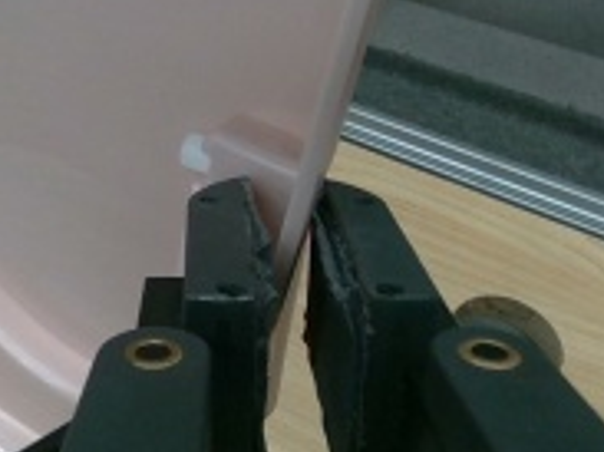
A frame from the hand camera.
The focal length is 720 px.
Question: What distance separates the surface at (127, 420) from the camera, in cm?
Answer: About 6.1 centimetres.

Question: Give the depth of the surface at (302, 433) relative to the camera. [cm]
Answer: About 29.4 centimetres.

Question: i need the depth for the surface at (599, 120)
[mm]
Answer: About 1378 millimetres.

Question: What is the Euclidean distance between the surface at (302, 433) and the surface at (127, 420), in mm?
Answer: About 243 millimetres.

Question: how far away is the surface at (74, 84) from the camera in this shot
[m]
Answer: About 0.157 metres.

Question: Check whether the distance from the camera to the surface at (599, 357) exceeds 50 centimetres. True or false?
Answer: False.

